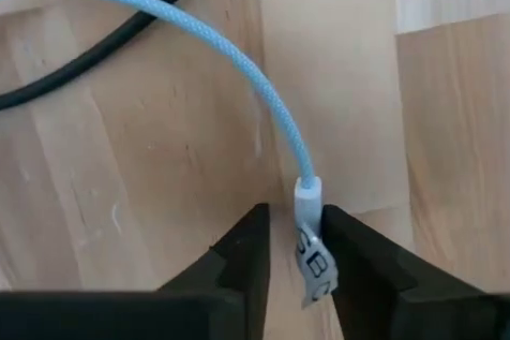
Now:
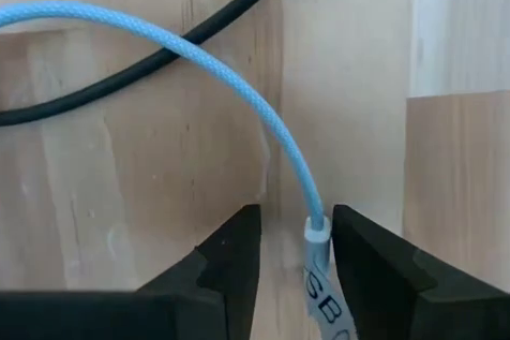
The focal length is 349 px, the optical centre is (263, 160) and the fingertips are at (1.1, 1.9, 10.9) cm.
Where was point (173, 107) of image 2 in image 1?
[158, 74]
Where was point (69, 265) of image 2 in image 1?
[78, 245]
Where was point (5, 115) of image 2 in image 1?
out of view
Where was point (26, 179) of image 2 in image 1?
[24, 162]
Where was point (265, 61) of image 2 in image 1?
[242, 13]
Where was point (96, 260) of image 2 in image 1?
[104, 238]
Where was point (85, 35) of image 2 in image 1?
[60, 12]
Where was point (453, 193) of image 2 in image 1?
[458, 132]
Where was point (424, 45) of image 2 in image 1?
out of view
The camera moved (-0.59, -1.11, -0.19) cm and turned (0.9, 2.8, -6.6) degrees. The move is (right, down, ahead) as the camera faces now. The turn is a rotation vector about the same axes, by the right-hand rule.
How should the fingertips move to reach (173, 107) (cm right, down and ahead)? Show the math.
Same point in image 1: (158, 74)
Lens distortion: small
Corrected for the turn = (158, 74) rotated by (-0.9, -2.8, 6.6) degrees = (150, 66)
Disparity in y = 66 - 107 = -41 px
Pixels from centre = 66 - 160 = -94 px
Depth = (focal length × move down - pixels from centre × move ahead) / disparity = (349 × (-1.11) - (-94) × (-0.19)) / (-41) = (-387.39 - 17.86) / (-41) = -405.25 / (-41) = 9.9 cm
Right of the camera = (x - centre x) × depth / focal length = (173 - 263) × 9.9 / 349 = -2.6 cm
Down from the camera = (y - centre y) × depth / focal length = (107 - 160) × 9.9 / 349 = -1.5 cm
From the fingertips = (right, down, depth) - fingertips = (-2.6, -1.5, 9.9) - (1.1, 1.9, 10.9) = (-3.7, -3.4, -1.0) cm
Between the fingers? no
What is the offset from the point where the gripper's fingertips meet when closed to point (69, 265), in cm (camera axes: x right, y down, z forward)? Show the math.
Same point in image 1: (78, 245)
Lens distortion: small
Corrected for the turn = (78, 245) rotated by (-0.9, -2.8, 6.6) degrees = (46, 230)
Disparity in y = 230 - 265 = -35 px
Pixels from centre = 230 - 160 = 70 px
Depth = (focal length × move down - pixels from centre × move ahead) / disparity = (349 × (-1.11) - 70 × (-0.19)) / (-35) = (-387.39 - (-13.3)) / (-35) = -374.09 / (-35) = 10.7 cm
Right of the camera = (x - centre x) × depth / focal length = (69 - 263) × 10.7 / 349 = -5.9 cm
Down from the camera = (y - centre y) × depth / focal length = (265 - 160) × 10.7 / 349 = 3.2 cm
From the fingertips = (right, down, depth) - fingertips = (-5.9, 3.2, 10.7) - (1.1, 1.9, 10.9) = (-7.0, 1.3, -0.2) cm
Between the fingers? no
